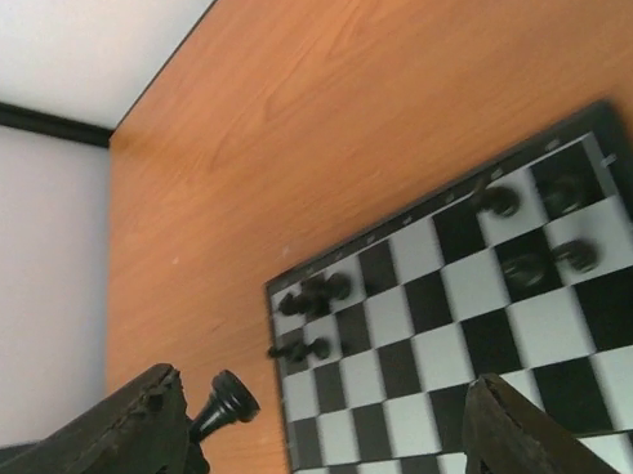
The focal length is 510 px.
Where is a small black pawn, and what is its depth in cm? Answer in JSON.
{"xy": [579, 254], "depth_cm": 22.3}
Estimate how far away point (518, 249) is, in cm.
25.4
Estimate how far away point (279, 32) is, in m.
0.48
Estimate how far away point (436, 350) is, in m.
0.28
